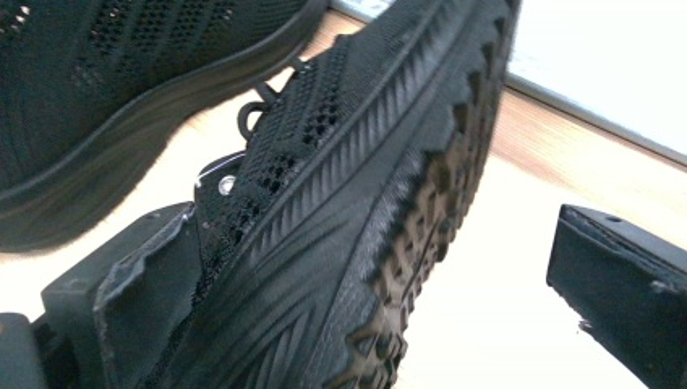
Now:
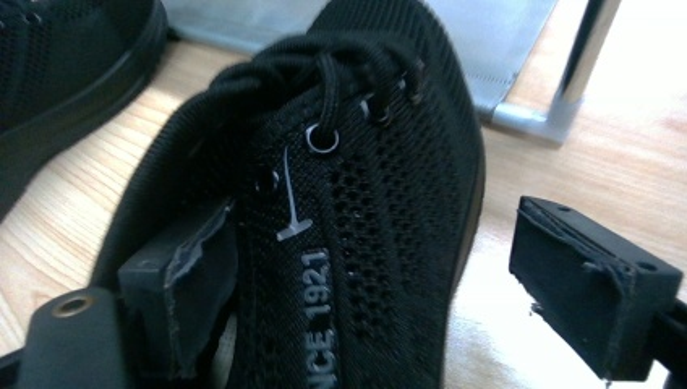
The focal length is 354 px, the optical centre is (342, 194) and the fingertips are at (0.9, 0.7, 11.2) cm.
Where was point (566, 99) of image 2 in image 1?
out of view
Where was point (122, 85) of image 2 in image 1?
[287, 45]
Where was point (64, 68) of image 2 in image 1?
[244, 20]
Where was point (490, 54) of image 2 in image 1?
out of view
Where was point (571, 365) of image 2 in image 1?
out of view
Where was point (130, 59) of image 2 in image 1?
[297, 21]
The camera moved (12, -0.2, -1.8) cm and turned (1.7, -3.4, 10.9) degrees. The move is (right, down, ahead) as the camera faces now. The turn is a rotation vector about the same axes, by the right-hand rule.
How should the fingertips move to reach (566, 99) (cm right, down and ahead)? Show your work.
In image 1: out of view, so can't triangulate
Depth: about 15.3 cm
Right of the camera = (x - centre x) * depth / focal length = (566 - 342) * 15.3 / 354 = 9.7 cm
Down from the camera = (y - centre y) * depth / focal length = (99 - 194) * 15.3 / 354 = -4.1 cm
Offset = (right, down, depth) - fingertips = (9.7, -4.1, 15.3) - (0.9, 0.7, 11.2) = (8.8, -4.8, 4.1) cm
Is that point where the fingertips would close? no
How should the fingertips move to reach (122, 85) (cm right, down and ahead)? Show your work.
In image 1: (287, 45)
Lens distortion: small
Without the rotation = (287, 45) rotated by (-1.7, 3.4, -10.9) degrees = (283, 69)
Parallax in x = 283 - 122 = 161 px
Pixels from centre = 283 - 342 = -59 px
Depth = (focal length * move right - pixels from centre * move ahead) / parallax = (354 * 12 - (-59) * (-1.8)) / 161 = (4248 - 106.2) / 161 = 4141.8 / 161 = 25.7 cm
Right of the camera: about -16.2 cm
Down from the camera: about -8.0 cm
Offset = (right, down, depth) - fingertips = (-16.2, -8.0, 25.7) - (0.9, 0.7, 11.2) = (-17.1, -8.7, 14.5) cm
Is that point where the fingertips would close? no
